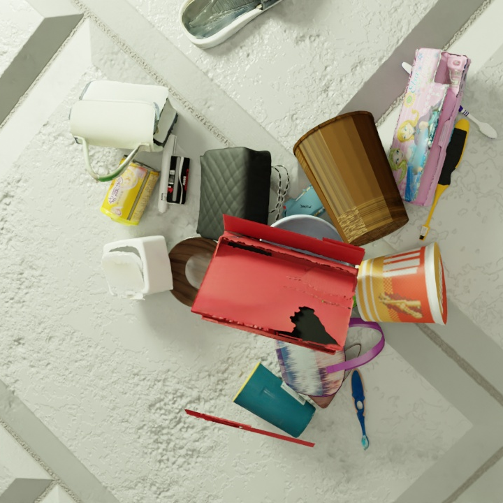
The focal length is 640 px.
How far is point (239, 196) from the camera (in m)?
0.983
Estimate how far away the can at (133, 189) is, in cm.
107.0
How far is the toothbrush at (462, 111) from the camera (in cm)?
99.0
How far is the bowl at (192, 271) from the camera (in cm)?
107.5
